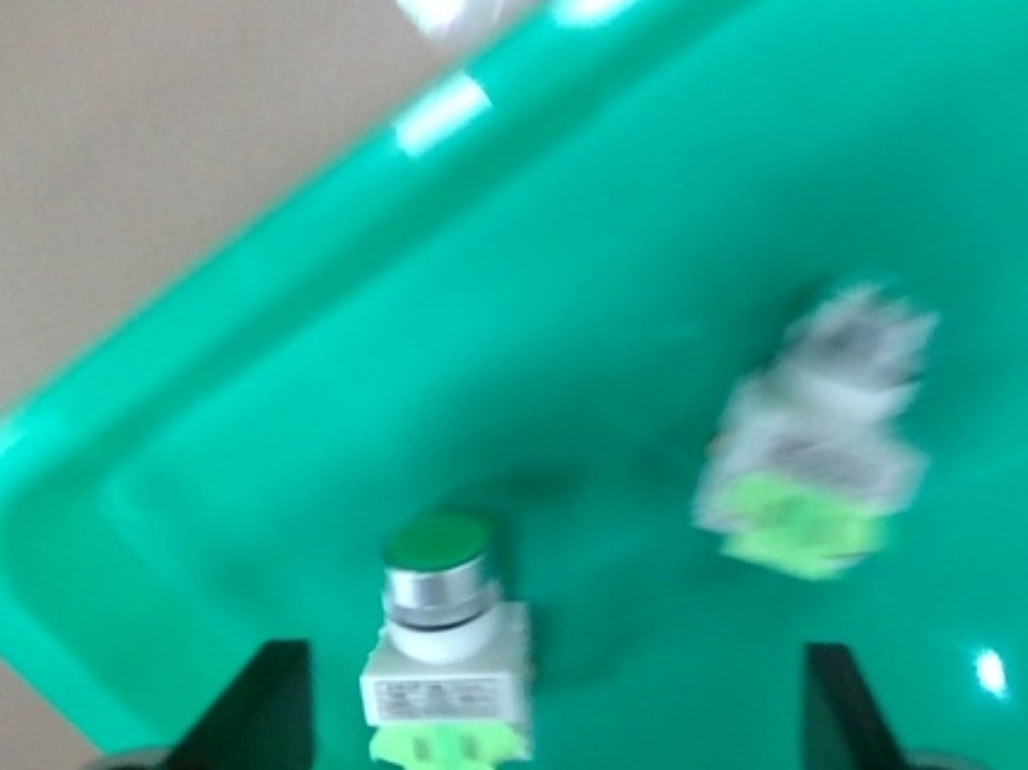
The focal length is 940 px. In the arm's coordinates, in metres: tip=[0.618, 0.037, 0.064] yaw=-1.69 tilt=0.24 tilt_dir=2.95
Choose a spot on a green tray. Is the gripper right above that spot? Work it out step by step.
Green tray: pixel (203, 380)
Spot straight below the gripper: (581, 472)
Gap right in the picture ≈ -0.084 m
Gap up in the picture ≈ 0.031 m
Picture right, in the arm's axes = (cos(yaw), sin(yaw)) = (cos(-1.69), sin(-1.69)) = (-0.119, -0.993)
Picture up, in the arm's axes = (-sin(yaw), cos(yaw)) = (0.993, -0.119)
Move = gap right × picture right + gap up × picture up = -0.084 × (-0.119, -0.993) + 0.031 × (0.993, -0.119) = (0.041, 0.080) m
Target = tip + move = (0.618, 0.037) + (0.041, 0.080) = (0.659, 0.117) m
Length of the move = √(0.041² + 0.080²) = 0.090 m
Lined up (within 0.02 m)? 0.090 ≥ 0.02, so no
